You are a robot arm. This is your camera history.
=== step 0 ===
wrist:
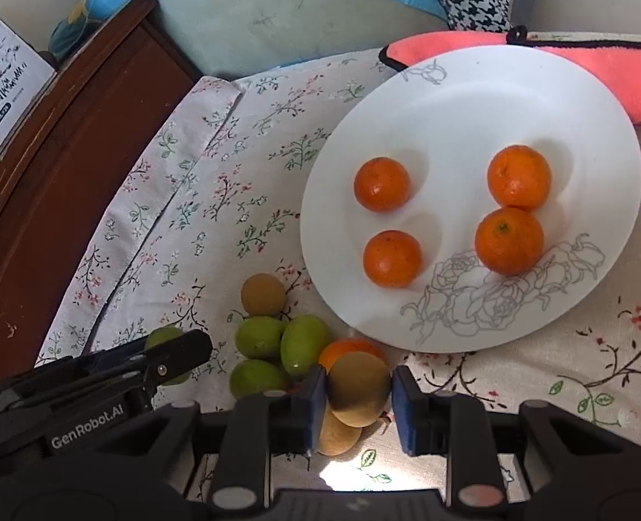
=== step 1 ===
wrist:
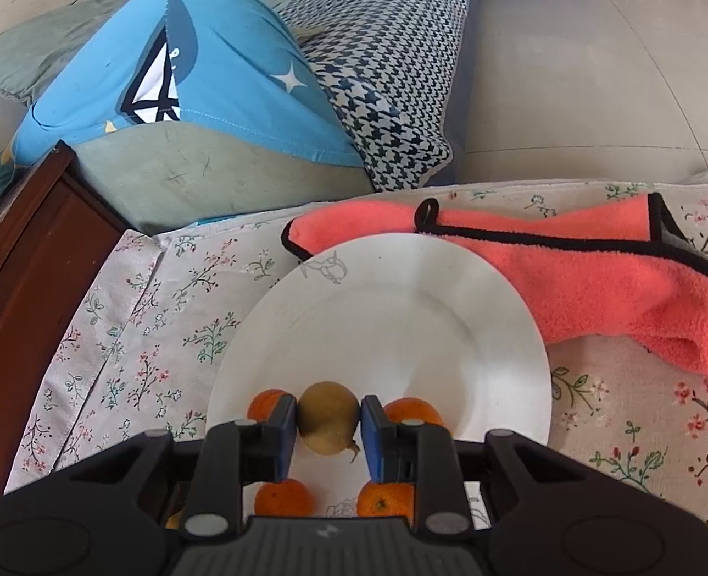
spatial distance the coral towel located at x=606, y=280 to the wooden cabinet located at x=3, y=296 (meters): 0.511
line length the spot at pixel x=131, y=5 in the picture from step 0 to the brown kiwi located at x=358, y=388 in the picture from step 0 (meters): 0.491
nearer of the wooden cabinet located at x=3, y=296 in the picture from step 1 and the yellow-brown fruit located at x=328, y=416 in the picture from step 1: yellow-brown fruit
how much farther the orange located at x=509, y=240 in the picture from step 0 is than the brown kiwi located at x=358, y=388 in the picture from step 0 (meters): 0.036
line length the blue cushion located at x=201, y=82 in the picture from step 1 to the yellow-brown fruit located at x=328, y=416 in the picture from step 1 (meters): 0.271
